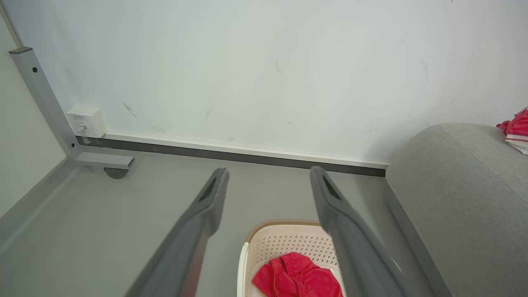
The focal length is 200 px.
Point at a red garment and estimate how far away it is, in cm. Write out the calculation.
Location: (297, 280)
Opposite edges: (255, 274), (333, 274)
Span in pixels = 333 - 255 = 78 px
True span ~ 18.8 cm
Distance from the camera = focal length * true span / span in pixels = 200 * 18.8 / 78 = 48.2 cm
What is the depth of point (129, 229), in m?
0.541
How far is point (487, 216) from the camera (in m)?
0.370
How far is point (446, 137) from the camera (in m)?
0.506
